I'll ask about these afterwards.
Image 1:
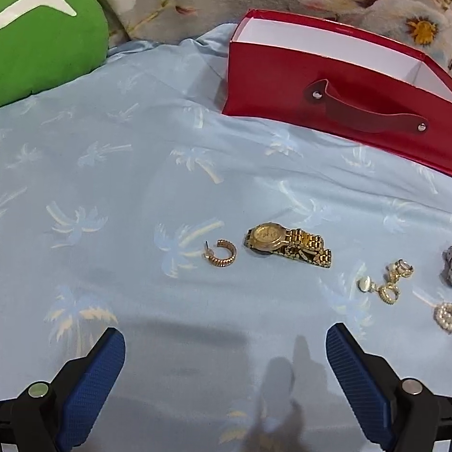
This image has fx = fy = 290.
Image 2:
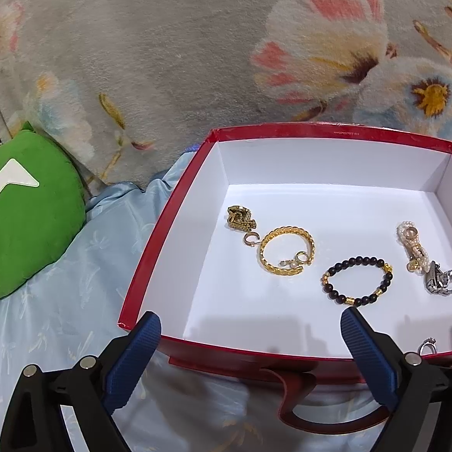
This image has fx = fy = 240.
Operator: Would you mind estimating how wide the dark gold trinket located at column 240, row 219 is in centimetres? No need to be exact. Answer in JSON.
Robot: {"estimate_cm": 3}
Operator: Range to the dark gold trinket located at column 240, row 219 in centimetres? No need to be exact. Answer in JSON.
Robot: {"estimate_cm": 28}
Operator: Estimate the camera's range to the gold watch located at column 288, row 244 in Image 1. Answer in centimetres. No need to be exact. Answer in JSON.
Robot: {"estimate_cm": 17}
